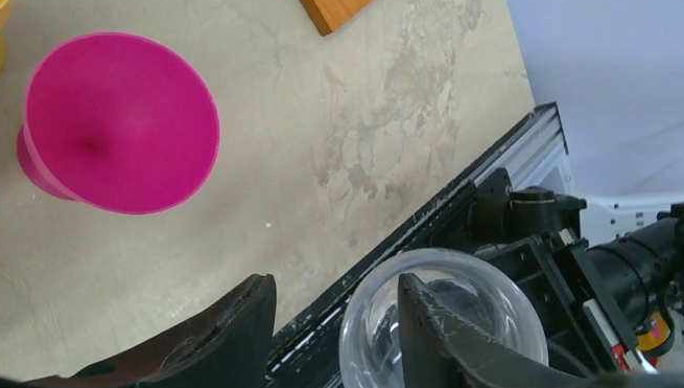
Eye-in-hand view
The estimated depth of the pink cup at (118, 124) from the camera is 29.1 cm.
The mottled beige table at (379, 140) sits 52.8 cm from the camera.
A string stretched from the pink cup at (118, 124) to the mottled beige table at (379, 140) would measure 30.2 cm.
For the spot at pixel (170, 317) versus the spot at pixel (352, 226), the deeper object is the spot at pixel (352, 226).
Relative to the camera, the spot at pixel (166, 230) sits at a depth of 37.9 cm.
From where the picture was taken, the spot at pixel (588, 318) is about 26.6 cm away.
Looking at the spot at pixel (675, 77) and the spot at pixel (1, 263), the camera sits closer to the spot at pixel (1, 263).
